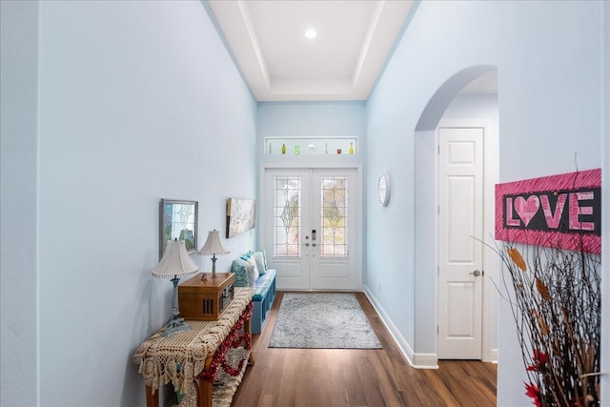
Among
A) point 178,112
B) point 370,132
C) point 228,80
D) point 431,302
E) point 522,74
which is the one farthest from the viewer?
point 370,132

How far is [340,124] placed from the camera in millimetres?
5137

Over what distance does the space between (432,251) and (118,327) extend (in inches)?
99.5

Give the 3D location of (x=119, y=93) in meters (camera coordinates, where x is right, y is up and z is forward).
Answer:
(-1.00, 0.59, 1.46)

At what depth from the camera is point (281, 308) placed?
164 inches

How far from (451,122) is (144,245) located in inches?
118

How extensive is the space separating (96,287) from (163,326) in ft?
2.43

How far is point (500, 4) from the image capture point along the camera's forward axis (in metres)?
1.48

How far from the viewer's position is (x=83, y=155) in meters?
1.23

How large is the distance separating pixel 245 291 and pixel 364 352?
1.46 m

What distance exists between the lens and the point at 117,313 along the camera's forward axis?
145 cm

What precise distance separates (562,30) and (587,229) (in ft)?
2.67

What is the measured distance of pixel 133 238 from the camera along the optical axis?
1.59 m

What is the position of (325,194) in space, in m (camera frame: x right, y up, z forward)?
(0.39, 0.16, 5.16)

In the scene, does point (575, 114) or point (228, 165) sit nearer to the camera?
point (575, 114)

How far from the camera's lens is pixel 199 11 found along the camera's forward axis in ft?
8.27

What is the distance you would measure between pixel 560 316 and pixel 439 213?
1.96m

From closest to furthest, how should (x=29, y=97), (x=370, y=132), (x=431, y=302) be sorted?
(x=29, y=97), (x=431, y=302), (x=370, y=132)

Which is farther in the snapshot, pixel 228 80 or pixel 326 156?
pixel 326 156

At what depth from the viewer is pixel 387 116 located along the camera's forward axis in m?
3.66

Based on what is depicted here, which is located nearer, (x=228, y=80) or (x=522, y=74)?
(x=522, y=74)

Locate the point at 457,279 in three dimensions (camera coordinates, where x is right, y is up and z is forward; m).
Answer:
(1.58, -0.79, 2.82)

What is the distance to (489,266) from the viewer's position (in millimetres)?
2805
